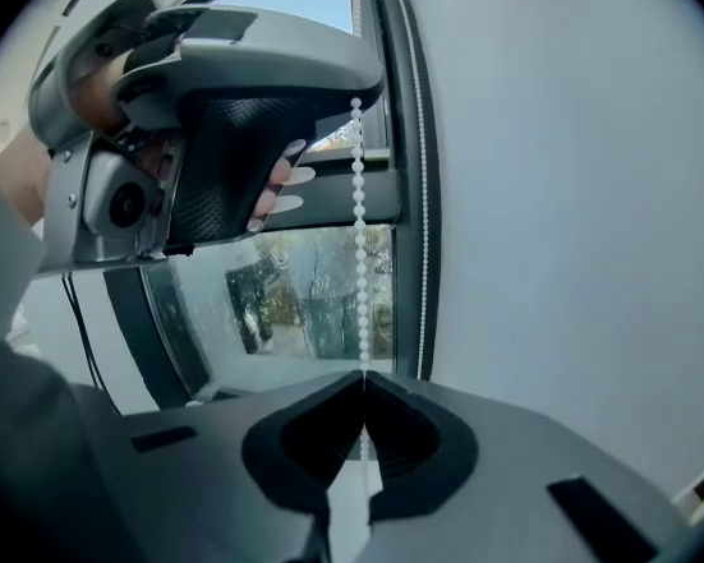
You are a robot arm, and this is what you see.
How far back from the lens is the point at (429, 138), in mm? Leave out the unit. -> 164
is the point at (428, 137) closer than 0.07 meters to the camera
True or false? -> false
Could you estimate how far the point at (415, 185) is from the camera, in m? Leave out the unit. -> 0.180
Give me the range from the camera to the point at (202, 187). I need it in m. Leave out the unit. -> 0.074
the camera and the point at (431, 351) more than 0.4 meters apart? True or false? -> false
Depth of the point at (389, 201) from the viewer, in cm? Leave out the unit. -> 23.7
